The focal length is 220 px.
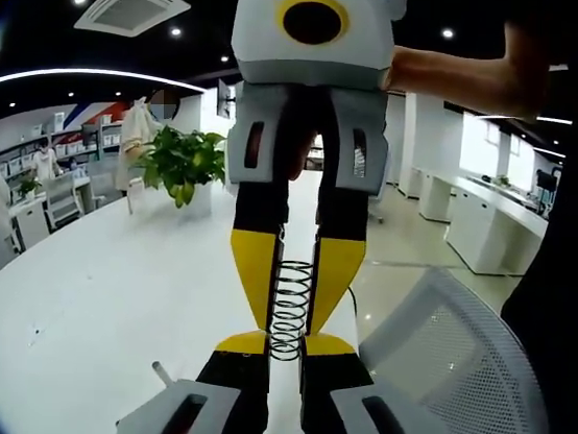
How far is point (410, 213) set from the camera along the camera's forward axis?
3.458 m

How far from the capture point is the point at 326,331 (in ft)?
1.023

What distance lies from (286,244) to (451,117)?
208.14 inches

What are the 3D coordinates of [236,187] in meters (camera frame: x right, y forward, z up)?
(-0.025, 0.103, 0.014)

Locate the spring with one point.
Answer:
(292, 305)

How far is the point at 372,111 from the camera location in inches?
3.99

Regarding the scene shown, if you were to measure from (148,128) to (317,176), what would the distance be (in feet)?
4.179

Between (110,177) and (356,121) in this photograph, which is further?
(110,177)

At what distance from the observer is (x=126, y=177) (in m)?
1.198

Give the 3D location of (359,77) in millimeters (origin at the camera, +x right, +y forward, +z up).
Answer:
(36, 92, 72)

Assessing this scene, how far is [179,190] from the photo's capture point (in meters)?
0.654

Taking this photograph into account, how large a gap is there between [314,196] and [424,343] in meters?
0.905

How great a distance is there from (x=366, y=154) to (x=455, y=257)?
2765mm

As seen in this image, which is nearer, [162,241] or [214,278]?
[214,278]

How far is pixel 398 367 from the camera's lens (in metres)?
0.214

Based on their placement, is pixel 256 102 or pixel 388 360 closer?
pixel 256 102

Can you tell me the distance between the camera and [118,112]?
158.57 inches

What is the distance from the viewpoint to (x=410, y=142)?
13.360ft
